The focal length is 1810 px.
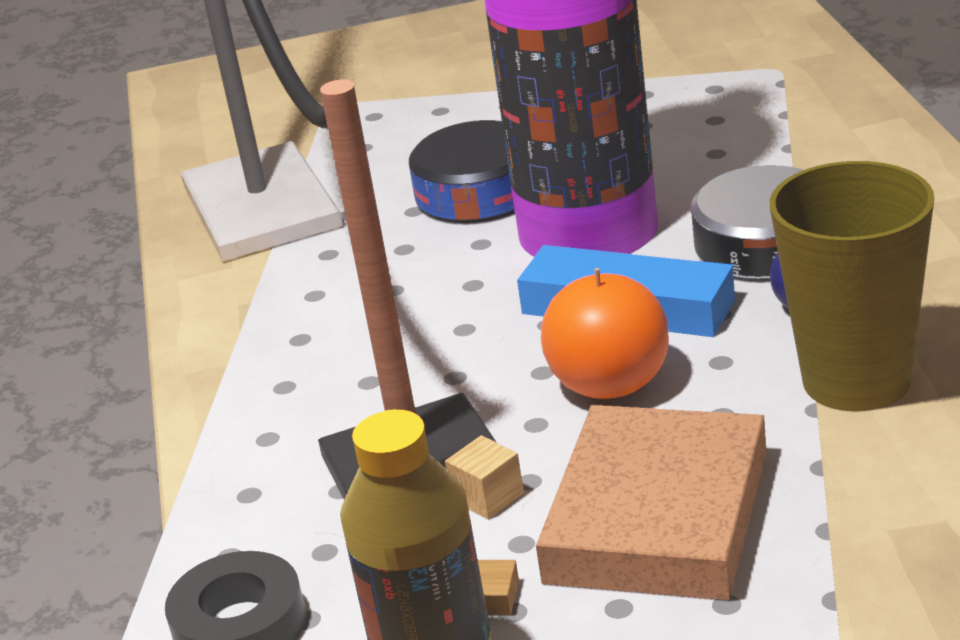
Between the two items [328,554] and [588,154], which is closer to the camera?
[328,554]

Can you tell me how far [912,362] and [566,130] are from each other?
246 mm

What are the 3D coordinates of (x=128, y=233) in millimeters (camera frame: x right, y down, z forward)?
(-493, -121, 2532)

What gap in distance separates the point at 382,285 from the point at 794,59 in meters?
0.526

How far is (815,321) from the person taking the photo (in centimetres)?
90.9

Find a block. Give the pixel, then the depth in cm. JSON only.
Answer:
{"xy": [671, 281], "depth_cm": 102.3}

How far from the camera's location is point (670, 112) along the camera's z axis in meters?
1.257

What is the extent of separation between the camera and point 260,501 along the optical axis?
36.99 inches

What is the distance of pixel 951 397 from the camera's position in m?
0.935

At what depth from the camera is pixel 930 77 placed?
260.2cm

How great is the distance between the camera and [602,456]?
2.922ft

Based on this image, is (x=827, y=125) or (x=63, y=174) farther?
(x=63, y=174)

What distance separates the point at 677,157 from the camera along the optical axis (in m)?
1.199

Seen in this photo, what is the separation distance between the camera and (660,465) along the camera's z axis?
878 mm

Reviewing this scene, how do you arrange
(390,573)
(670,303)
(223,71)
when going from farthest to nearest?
1. (223,71)
2. (670,303)
3. (390,573)

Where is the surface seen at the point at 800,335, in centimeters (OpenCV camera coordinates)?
(16.5, 0.8, 92.8)

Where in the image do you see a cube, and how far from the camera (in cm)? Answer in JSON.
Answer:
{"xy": [487, 475], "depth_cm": 88.9}

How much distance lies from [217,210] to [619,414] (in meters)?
0.386

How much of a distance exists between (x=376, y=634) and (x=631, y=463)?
0.168m
